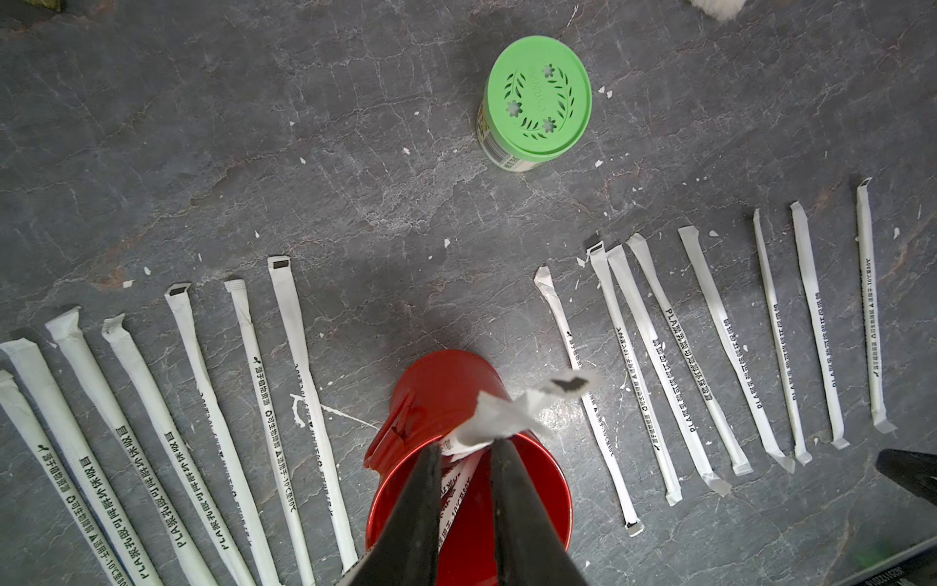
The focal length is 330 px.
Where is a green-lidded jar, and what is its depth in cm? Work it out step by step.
Location: (535, 111)
Endpoints: (484, 92), (588, 120)
Size in the image = √((588 - 484)² + (120 - 92)²) = 108 px
Actual size ≈ 6.8 cm
Depth = focal length × actual size / size in the image = 330 × 6.8 / 108 = 20.8 cm
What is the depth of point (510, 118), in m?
0.201
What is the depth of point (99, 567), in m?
0.229
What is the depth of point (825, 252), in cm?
30.6
